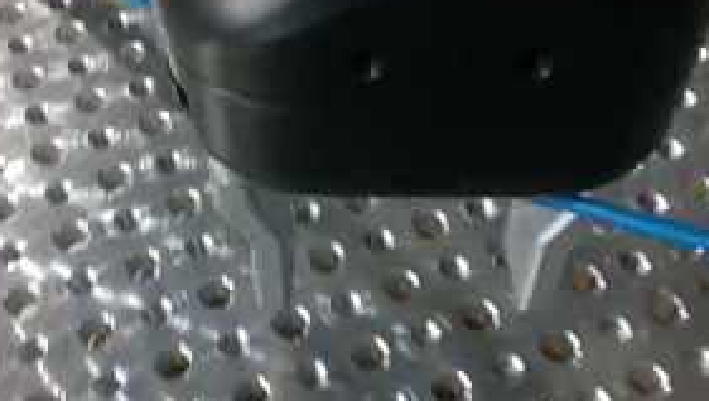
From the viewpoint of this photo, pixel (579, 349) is 0.177 m away.
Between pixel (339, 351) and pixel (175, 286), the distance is 0.043 m.
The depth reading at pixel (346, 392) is 0.170 m.
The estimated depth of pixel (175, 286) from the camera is 0.184 m.
